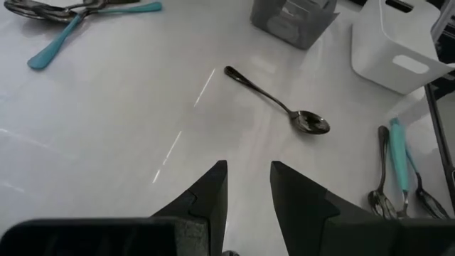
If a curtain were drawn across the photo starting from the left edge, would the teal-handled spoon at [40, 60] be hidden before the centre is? Yes
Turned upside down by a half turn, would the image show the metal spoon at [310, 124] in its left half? Yes
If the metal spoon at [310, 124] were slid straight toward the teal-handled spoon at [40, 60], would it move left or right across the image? Left
